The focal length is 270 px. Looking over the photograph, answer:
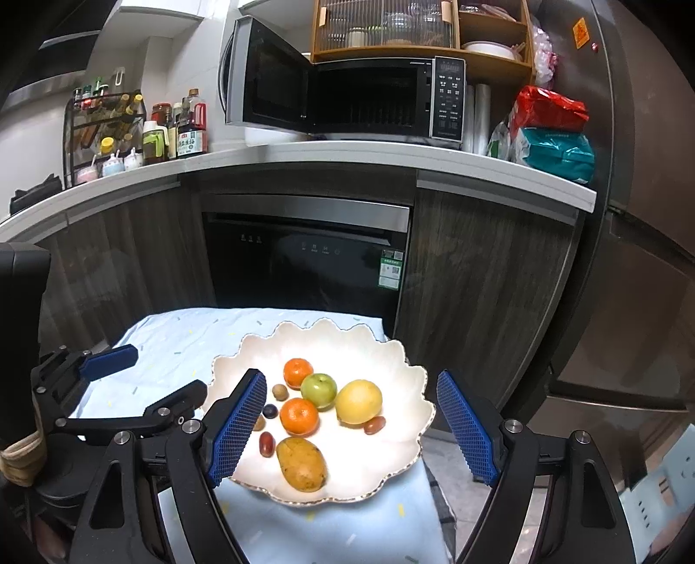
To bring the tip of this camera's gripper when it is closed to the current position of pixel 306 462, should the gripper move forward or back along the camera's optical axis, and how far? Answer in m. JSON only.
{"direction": "forward", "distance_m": 0.102}

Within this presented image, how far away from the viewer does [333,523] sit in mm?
204

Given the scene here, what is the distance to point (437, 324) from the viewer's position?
1.819ft

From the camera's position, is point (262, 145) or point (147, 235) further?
point (147, 235)

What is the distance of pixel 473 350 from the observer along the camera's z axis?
1.795 feet

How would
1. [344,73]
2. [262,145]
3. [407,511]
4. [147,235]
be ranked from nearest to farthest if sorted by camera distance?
[407,511] → [262,145] → [147,235] → [344,73]

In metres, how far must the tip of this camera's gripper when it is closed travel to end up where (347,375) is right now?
0.267

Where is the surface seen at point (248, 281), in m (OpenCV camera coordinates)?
(-0.290, -0.049, 0.713)

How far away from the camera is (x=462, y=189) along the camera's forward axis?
1.342 ft

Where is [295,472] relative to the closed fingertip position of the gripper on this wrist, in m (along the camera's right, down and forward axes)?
(-0.057, 0.137, 0.092)

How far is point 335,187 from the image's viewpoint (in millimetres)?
497

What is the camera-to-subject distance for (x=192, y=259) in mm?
727

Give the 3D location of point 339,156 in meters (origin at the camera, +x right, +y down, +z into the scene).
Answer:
(-0.021, -0.256, 0.435)

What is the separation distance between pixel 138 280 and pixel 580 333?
0.997m

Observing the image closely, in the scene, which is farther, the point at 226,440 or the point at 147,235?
the point at 147,235

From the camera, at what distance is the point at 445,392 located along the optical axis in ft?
0.343

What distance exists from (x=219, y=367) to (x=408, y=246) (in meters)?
0.392

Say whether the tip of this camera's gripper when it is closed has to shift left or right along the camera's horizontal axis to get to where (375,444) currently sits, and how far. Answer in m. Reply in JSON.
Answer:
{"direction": "right", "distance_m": 0.028}

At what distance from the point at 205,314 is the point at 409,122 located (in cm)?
68.6

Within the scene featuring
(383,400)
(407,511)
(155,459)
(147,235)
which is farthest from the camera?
(147,235)

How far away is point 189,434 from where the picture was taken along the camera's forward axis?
0.219 ft

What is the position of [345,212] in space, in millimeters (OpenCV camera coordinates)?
(-13, -172, 513)

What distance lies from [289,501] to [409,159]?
0.481 meters

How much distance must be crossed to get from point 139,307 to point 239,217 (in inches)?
15.09

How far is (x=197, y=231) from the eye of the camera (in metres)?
0.695

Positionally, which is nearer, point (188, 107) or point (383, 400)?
point (383, 400)

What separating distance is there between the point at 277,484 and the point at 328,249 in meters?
0.460
